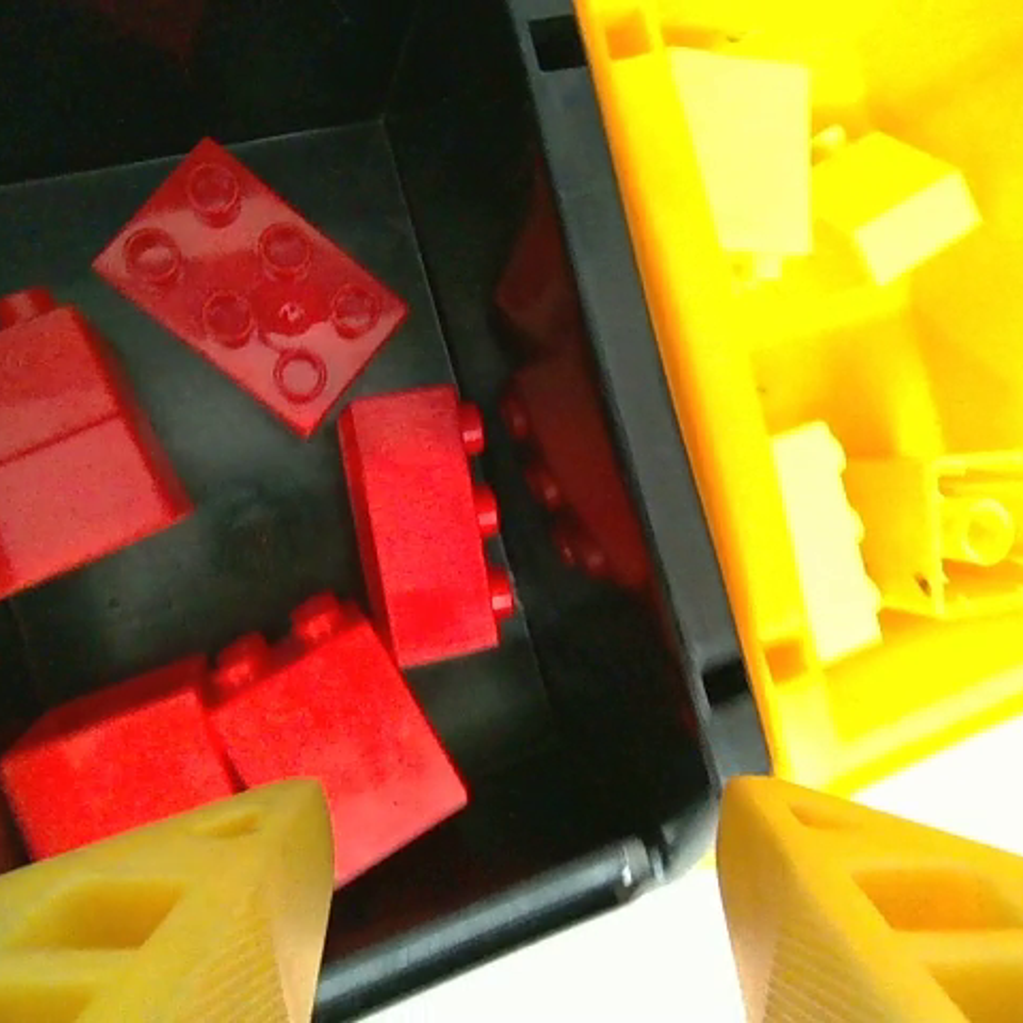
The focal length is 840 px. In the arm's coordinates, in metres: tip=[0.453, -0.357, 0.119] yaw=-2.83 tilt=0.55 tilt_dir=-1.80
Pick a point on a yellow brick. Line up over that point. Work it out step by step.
Yellow brick: pixel (889, 201)
Spot straight below the gripper: (423, 709)
Error right in the image ≈ 0.101 m
Error up in the image ≈ 0.101 m
Image right, in the arm's axes = (cos(yaw), sin(yaw)) = (cos(-2.83), sin(-2.83)) = (-0.952, -0.307)
Image up, in the arm's axes = (-sin(yaw), cos(yaw)) = (0.307, -0.952)
Move = error right · image right + error up · image up = 0.101 · (-0.952, -0.307) + 0.101 · (0.307, -0.952) = (-0.065, -0.127) m
New position = tip + move = (0.453, -0.357) + (-0.065, -0.127) = (0.388, -0.484) m
Length of the move = √((-0.065)² + (-0.127)²) = 0.143 m
Already lined up (within 0.02 m)? 0.143 ≥ 0.02, so no
